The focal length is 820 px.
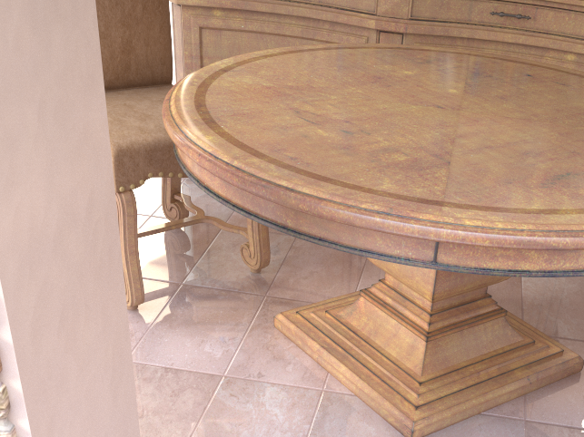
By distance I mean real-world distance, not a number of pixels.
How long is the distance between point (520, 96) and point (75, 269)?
1500 mm

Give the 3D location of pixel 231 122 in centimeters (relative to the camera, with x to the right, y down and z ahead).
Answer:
(-14, -21, 203)

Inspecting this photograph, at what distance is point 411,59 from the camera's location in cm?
273

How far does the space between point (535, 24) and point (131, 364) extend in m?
2.41

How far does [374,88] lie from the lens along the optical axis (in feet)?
7.84

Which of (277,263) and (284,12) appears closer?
(277,263)

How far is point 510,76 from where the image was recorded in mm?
2616

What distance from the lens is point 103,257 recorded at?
1.48 m

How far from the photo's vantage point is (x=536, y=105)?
2.34 m

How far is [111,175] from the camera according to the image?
1.49 metres

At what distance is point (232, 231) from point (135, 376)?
30.9 inches

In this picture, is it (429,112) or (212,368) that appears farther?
(212,368)

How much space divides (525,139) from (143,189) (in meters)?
1.96

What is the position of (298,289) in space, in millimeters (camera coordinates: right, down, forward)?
(20, 243, 2869)

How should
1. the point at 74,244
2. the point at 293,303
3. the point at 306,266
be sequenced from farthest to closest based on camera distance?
the point at 306,266, the point at 293,303, the point at 74,244

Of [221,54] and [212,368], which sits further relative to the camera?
[221,54]

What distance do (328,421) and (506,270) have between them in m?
0.79

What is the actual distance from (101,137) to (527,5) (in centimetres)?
240

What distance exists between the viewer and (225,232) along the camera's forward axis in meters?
3.27

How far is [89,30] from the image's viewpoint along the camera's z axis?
1.38m

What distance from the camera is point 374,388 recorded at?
2.23 meters

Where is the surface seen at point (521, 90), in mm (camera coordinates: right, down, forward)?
(670, -369, 2479)

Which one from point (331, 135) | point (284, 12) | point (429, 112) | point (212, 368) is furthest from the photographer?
point (284, 12)
